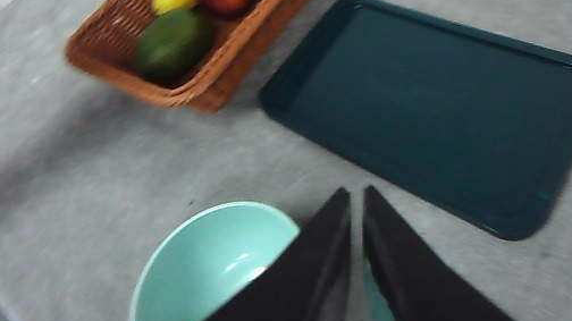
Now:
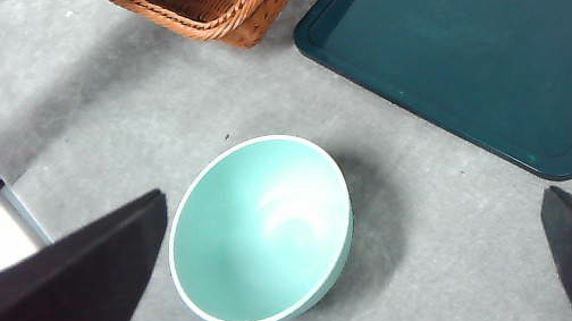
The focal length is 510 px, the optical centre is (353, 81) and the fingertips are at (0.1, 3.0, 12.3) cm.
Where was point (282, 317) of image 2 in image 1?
out of view
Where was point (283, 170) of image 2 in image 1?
[246, 236]
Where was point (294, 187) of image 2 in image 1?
[258, 253]
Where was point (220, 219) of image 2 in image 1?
[183, 288]
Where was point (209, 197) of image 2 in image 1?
[172, 266]
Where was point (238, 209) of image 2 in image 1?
[201, 277]
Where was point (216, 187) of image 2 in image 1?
[178, 255]
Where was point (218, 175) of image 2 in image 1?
[180, 243]
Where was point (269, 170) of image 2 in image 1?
[232, 236]
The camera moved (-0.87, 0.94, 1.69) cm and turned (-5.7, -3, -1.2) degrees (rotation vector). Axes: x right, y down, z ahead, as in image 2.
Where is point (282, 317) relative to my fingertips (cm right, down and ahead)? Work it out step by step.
Match in image 1: out of view, so can't triangulate
Depth by eye: about 27.2 cm
Right of the camera = (x - centre x) * depth / focal length = (282 - 353) * 27.2 / 510 = -3.8 cm
Down from the camera = (y - centre y) * depth / focal length = (317 - 81) * 27.2 / 510 = 12.6 cm
Offset = (right, down, depth) - fingertips = (-3.8, 12.6, 27.2) - (0.1, 3.0, 12.3) = (-3.9, 9.6, 14.9) cm
If I closed now, would that point be between the fingertips? no
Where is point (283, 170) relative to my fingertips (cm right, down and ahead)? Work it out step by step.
Match in image 1: (246, 236)
Lens distortion: small, but the parallax is too slight for a reliable depth
Depth by eye: about 36.9 cm
Right of the camera = (x - centre x) * depth / focal length = (283 - 353) * 36.9 / 510 = -5.1 cm
Down from the camera = (y - centre y) * depth / focal length = (170 - 81) * 36.9 / 510 = 6.4 cm
Offset = (right, down, depth) - fingertips = (-5.1, 6.4, 36.9) - (0.1, 3.0, 12.3) = (-5.2, 3.4, 24.6) cm
If I closed now, would that point be between the fingertips? no
